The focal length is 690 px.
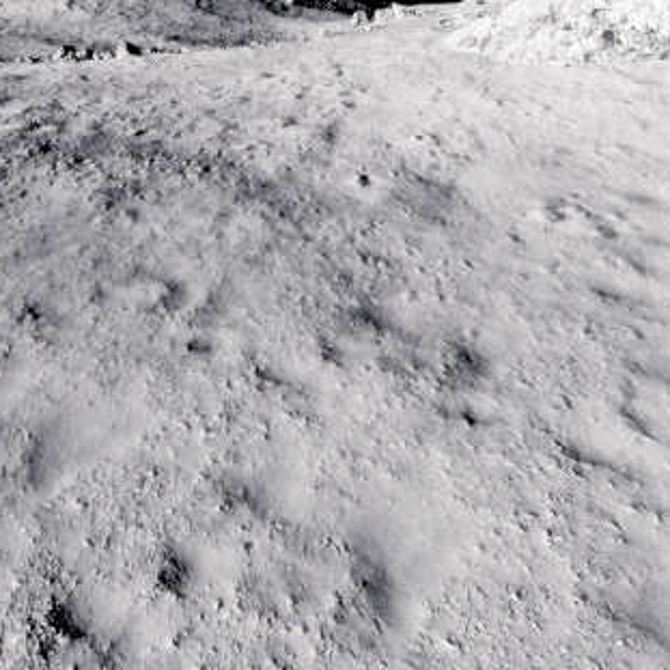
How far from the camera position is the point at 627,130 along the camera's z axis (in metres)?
18.1

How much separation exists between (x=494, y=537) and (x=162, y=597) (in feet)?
11.2

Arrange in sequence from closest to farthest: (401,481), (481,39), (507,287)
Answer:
(401,481), (507,287), (481,39)

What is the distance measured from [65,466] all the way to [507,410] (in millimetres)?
5477

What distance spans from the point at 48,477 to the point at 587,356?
734 centimetres

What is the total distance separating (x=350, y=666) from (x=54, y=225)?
11.0 metres

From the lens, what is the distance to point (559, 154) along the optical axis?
1714cm

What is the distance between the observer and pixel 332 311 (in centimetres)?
1105

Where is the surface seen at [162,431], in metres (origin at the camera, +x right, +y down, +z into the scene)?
(-2.13, 1.20, 8.45)

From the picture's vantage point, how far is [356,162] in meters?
17.6

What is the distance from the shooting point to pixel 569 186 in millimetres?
15344

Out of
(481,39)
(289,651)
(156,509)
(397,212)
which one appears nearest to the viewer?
(289,651)

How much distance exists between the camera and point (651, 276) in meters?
11.8

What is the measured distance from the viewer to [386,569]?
684 cm

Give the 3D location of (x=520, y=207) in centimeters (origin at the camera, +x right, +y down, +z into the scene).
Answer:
(388, -265, 1456)

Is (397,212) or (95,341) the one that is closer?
(95,341)

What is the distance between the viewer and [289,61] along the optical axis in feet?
109

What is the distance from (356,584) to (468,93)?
19.9 metres

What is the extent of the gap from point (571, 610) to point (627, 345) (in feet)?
16.1

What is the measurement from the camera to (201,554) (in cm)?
692

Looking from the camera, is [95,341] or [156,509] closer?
[156,509]

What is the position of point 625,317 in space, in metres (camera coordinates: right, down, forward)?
(4.53, -0.26, 10.86)

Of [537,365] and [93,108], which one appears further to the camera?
[93,108]
